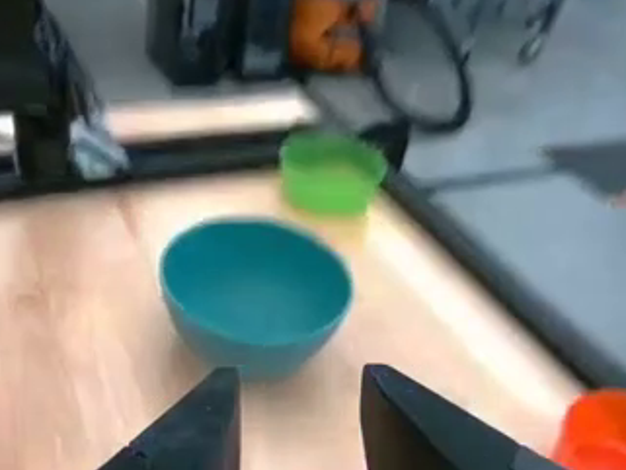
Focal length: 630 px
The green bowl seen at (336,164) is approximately 0.117 m in width.
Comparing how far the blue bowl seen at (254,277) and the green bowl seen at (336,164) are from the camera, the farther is the green bowl.
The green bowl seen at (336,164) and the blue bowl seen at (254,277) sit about 0.247 m from each other.
